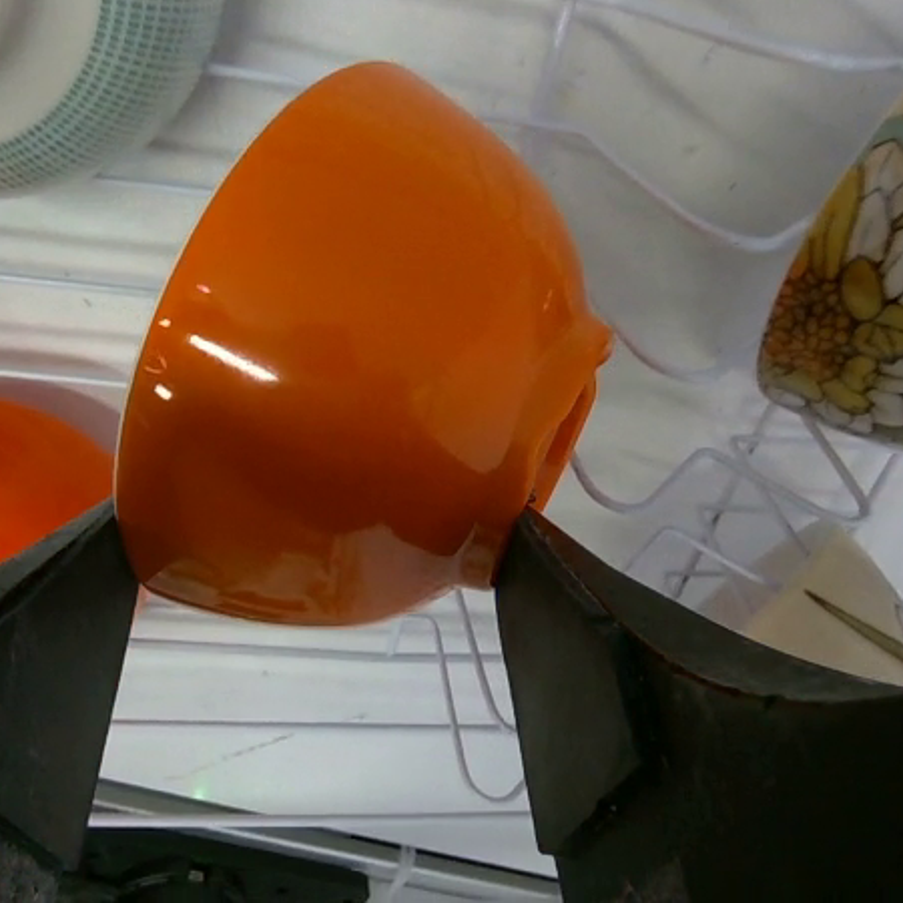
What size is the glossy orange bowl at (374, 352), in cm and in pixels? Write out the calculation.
True size: about 9.2 cm
Edges: (252, 617), (482, 126)
Apparent size = sqrt((482 - 252)^2 + (617 - 126)^2) = 542 px
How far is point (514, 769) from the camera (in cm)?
38.9
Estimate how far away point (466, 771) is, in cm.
37.5
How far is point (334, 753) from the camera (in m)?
0.37
